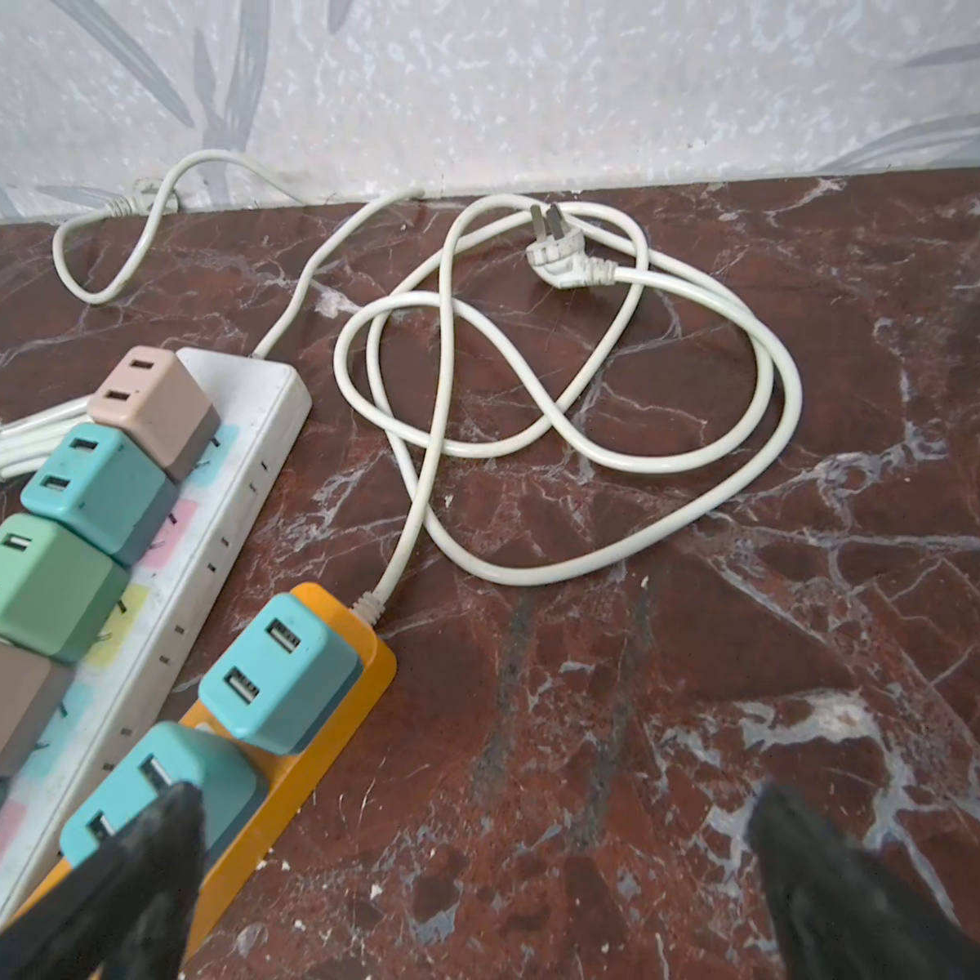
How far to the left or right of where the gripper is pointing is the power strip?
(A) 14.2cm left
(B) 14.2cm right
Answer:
A
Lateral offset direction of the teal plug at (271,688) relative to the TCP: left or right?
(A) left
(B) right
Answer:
A
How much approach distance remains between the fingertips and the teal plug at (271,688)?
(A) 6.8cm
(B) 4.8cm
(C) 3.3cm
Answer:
A
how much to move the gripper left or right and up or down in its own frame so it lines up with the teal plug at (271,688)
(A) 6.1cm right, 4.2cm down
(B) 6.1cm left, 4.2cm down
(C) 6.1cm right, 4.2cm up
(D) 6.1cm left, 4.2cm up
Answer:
B
